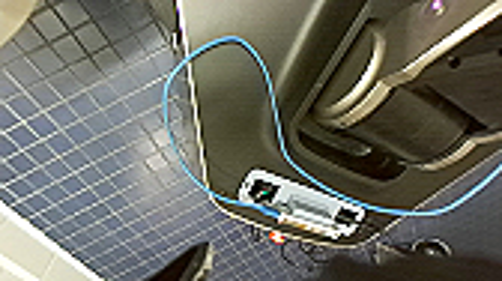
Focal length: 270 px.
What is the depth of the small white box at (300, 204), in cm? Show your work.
True span ≈ 5.4 cm
Opposite edges: (293, 222), (307, 188)
Span in pixels = sqrt((307 - 293)^2 + (222 - 188)^2) = 37 px
Depth = focal length * true span / span in pixels = 270 * 5.4 / 37 = 39.4 cm
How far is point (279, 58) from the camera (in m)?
0.31
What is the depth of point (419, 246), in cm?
106.0
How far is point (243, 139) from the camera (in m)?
0.34
